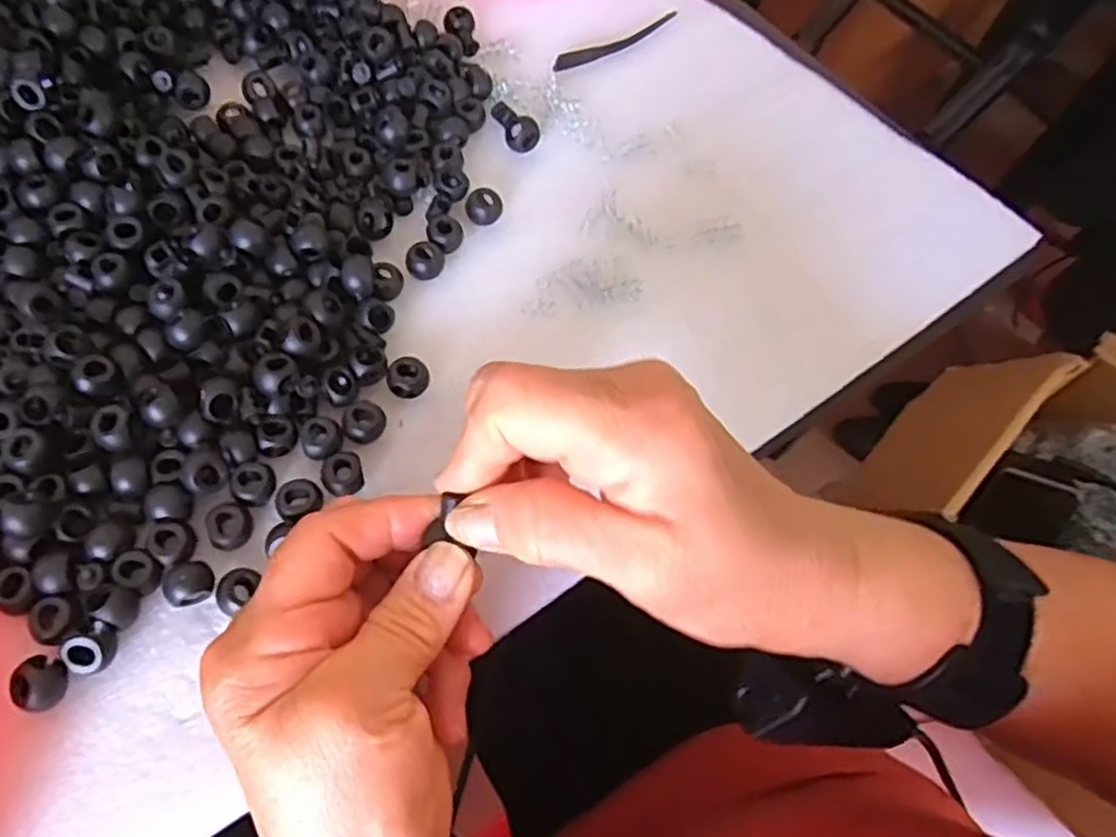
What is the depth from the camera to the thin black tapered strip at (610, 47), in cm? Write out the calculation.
Edge pixels: (553, 64), (676, 16)
True size across the line of sight ≈ 7.6 cm
Size in the image = √((676 − 553)² + (64 − 16)²) = 132 px
Focal length ≈ 760 px
Depth = focal length × true size ÷ size in the image = 760 × 7.6 ÷ 132 = 43.8 cm
